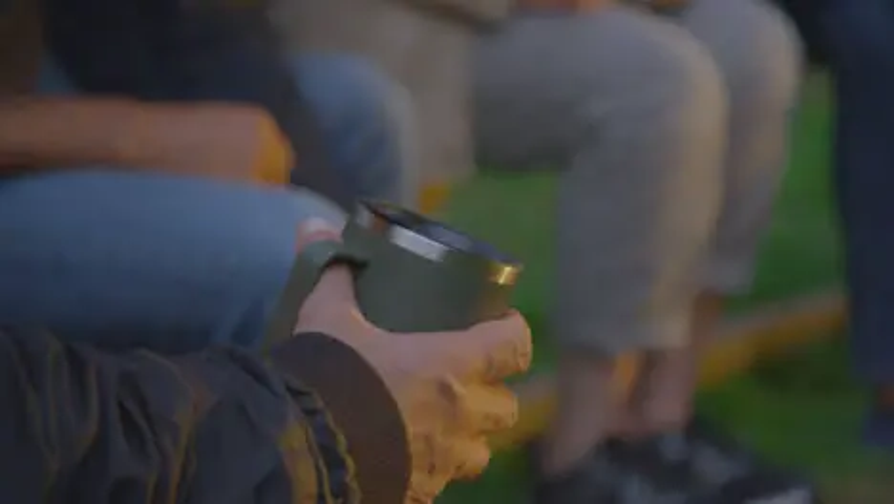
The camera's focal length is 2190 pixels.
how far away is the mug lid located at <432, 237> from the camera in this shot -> 43.9 inches
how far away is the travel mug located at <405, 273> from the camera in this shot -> 43.8 inches
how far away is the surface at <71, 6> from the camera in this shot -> 56.7 inches
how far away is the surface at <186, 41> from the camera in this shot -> 57.2 inches
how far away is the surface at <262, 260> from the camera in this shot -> 49.4 inches
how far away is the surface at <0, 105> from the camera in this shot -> 53.7 inches
